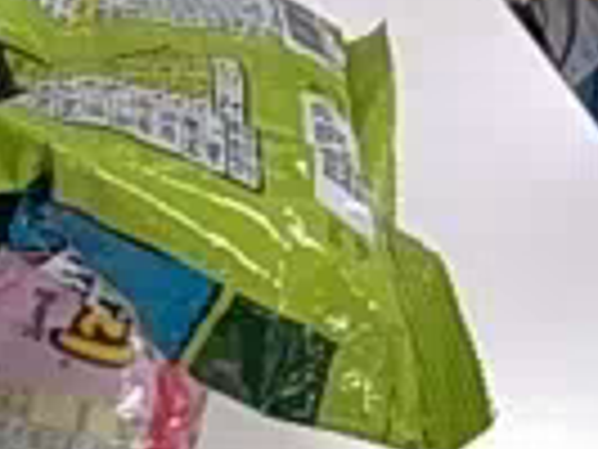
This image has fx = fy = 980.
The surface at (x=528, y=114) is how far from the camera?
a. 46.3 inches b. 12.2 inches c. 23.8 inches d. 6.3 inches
c.
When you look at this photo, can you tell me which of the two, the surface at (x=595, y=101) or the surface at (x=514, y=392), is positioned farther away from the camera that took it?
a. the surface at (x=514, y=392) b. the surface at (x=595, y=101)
b.
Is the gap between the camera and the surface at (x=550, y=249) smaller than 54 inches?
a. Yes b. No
a.
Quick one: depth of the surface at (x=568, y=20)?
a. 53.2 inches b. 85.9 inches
b.
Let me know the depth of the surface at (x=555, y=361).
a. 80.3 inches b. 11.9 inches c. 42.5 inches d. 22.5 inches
d.
